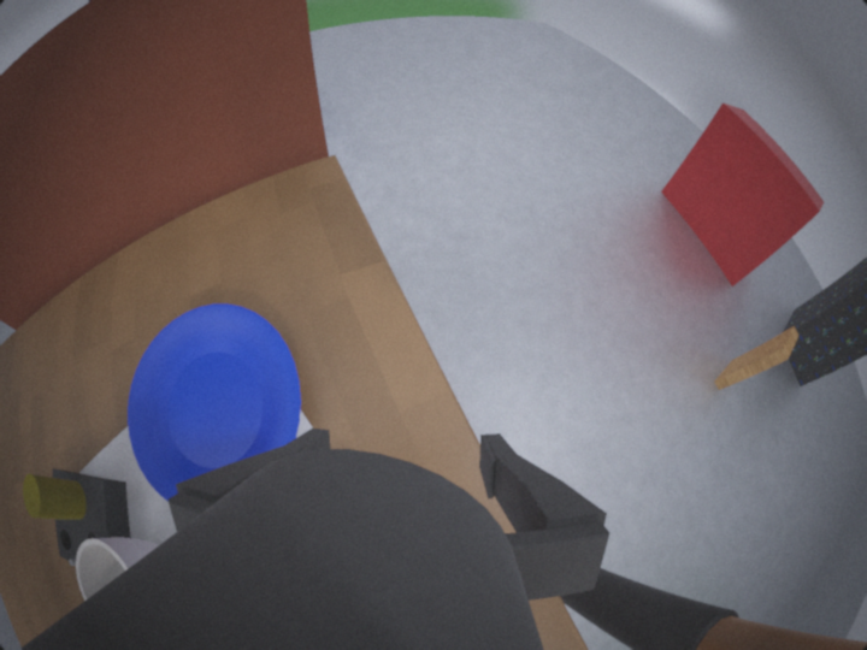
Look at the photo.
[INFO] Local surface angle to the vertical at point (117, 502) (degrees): 0
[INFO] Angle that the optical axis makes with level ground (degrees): 65
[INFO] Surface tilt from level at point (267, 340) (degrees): 27
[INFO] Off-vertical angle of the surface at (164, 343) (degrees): 63
